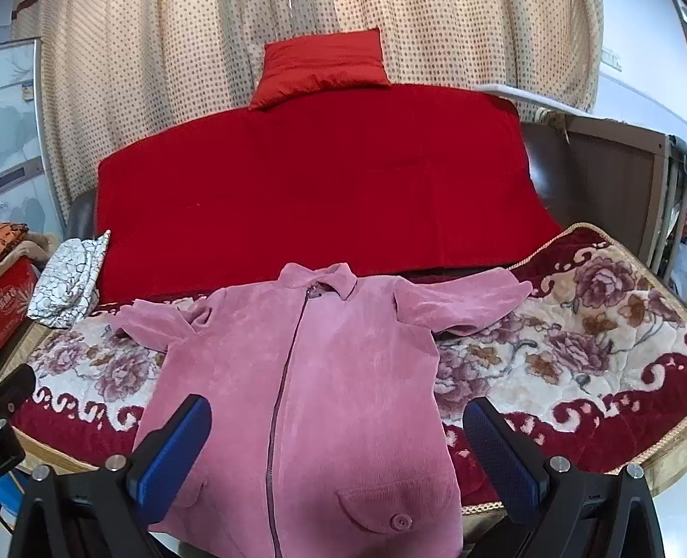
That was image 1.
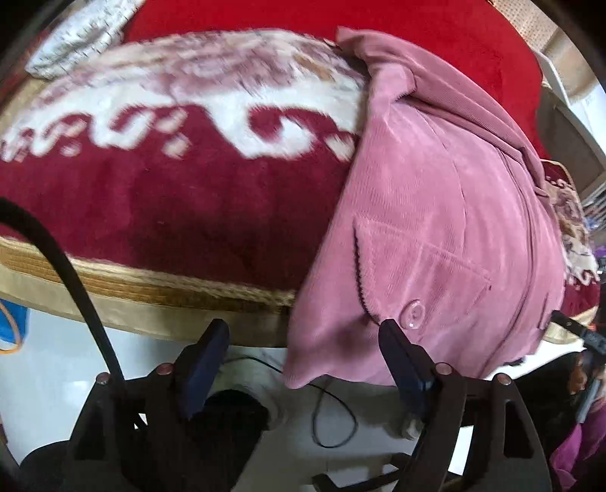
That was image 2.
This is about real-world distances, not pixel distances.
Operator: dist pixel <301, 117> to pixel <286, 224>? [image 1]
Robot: Straight line: 0.331 m.
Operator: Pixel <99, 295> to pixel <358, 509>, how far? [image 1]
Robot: Close to 1.071 m.
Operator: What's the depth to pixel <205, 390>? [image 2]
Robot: It's roughly 0.073 m from the lens.
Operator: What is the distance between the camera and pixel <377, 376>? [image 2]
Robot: It's roughly 0.119 m from the lens.
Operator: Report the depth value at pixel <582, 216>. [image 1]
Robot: Looks like 0.821 m.
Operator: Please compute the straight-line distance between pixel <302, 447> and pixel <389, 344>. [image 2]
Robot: Close to 0.409 m.
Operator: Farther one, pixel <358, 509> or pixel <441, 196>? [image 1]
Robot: Pixel <441, 196> is farther.
